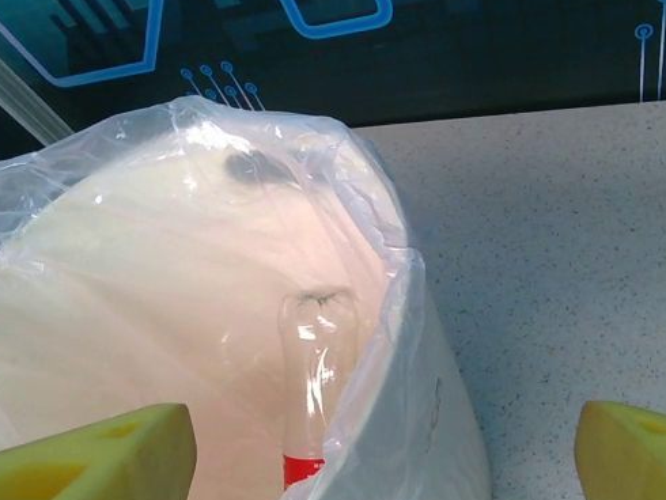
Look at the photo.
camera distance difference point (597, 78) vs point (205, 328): 176 millimetres
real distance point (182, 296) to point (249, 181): 113 millimetres
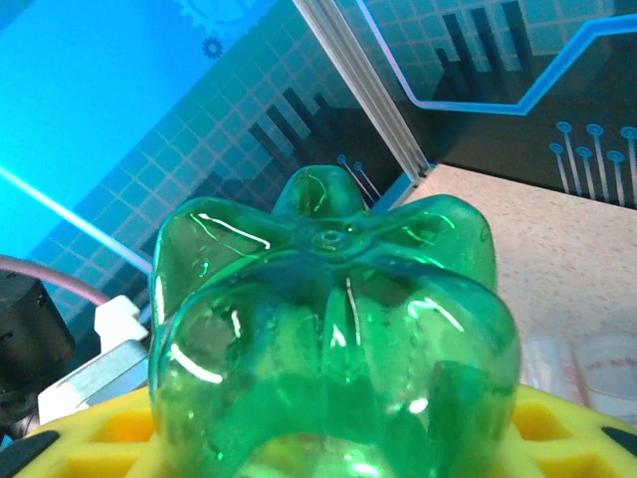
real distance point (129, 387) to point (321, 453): 147 millimetres
